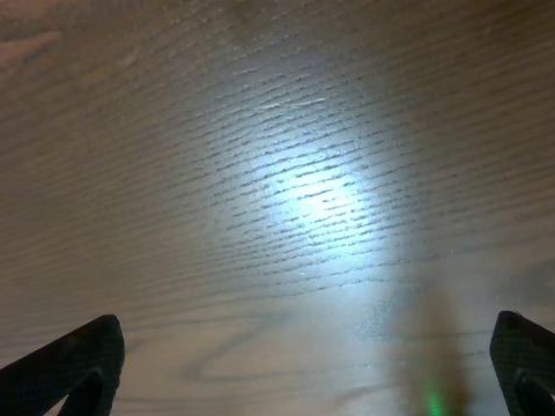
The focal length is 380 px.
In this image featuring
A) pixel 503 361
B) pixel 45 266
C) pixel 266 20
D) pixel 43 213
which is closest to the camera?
pixel 503 361

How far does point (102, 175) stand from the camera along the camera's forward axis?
0.639 ft

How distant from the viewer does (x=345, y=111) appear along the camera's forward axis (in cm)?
15.9

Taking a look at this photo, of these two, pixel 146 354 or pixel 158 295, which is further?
pixel 146 354

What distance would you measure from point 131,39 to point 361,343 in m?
0.21

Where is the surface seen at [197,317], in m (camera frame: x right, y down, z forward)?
(-0.051, 0.071, 0.247)

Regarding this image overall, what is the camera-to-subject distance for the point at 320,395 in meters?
0.28

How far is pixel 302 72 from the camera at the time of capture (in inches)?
5.99

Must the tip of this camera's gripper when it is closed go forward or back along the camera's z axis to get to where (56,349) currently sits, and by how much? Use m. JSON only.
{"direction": "back", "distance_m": 0.018}

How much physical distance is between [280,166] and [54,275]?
0.544 ft

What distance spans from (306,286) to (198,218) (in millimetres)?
73

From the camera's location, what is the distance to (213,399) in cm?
30.1

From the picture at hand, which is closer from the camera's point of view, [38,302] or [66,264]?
[66,264]

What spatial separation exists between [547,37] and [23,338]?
0.36 m

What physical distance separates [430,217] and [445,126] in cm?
4.8

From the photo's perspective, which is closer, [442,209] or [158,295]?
[442,209]

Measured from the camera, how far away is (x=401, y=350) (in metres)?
0.24

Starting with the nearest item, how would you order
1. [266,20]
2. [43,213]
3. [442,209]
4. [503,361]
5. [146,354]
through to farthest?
[503,361]
[266,20]
[442,209]
[43,213]
[146,354]

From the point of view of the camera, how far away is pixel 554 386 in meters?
0.07

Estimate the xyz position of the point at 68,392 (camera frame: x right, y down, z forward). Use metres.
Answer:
(-0.042, 0.037, 0.078)

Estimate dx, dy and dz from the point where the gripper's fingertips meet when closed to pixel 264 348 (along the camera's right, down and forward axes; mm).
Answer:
(-15, 61, 162)

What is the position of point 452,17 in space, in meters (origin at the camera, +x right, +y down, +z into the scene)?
(0.065, -0.070, 0.133)

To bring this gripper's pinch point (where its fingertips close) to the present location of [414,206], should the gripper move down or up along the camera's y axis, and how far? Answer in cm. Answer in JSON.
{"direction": "up", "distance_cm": 3.5}

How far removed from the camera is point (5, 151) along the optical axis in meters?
0.20

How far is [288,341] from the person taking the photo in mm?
248

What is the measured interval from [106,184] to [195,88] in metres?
0.07

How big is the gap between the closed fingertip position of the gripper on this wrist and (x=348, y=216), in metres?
0.10
